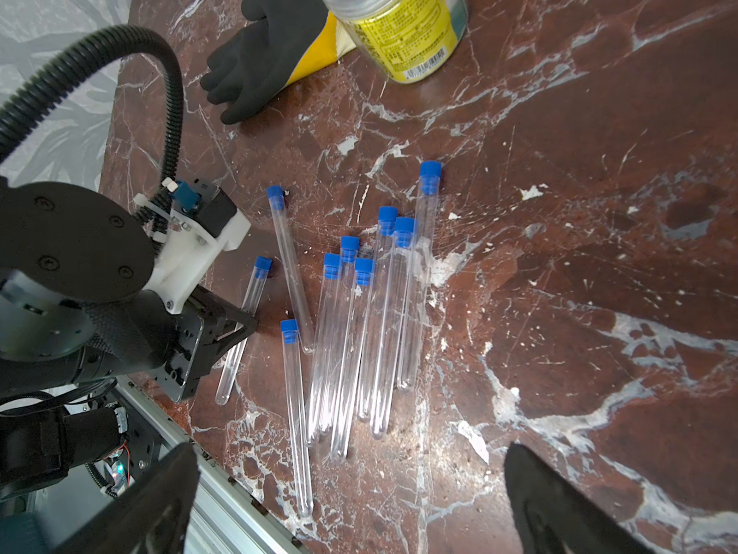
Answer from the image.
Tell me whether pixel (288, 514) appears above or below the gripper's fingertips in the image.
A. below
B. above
A
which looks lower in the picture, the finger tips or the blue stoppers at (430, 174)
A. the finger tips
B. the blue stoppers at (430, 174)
A
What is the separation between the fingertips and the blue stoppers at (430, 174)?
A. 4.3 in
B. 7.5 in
B
